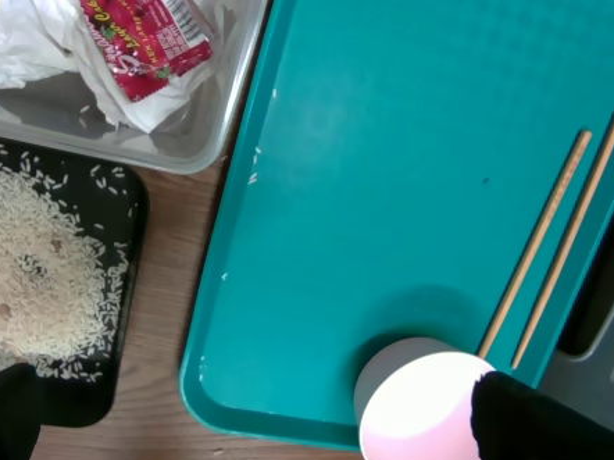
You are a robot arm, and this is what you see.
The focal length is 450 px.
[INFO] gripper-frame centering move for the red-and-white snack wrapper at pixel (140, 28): 0.068m left / 0.063m up
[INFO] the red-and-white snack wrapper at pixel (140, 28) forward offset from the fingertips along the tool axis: 0.212m
